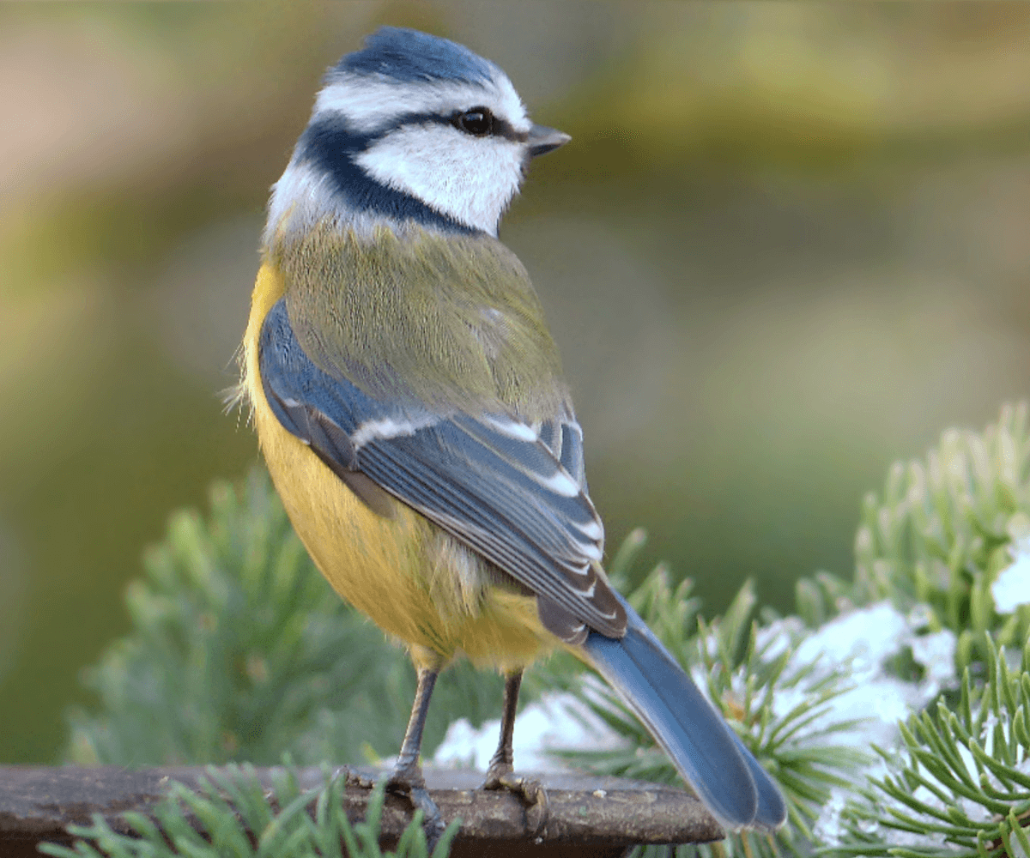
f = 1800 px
[request] Tell me the width of the bird in the real world.
1. 1.2 centimetres 2. 2.1 centimetres 3. 3.8 centimetres 4. 6.9 centimetres
[reply] 3
[request] What is the true length of the bird, not its size in pixels?
1. 21.6 centimetres 2. 10.6 centimetres
[reply] 2
[request] How far back from the lens is the bird?
1. 10.1 centimetres 2. 22.1 centimetres
[reply] 2
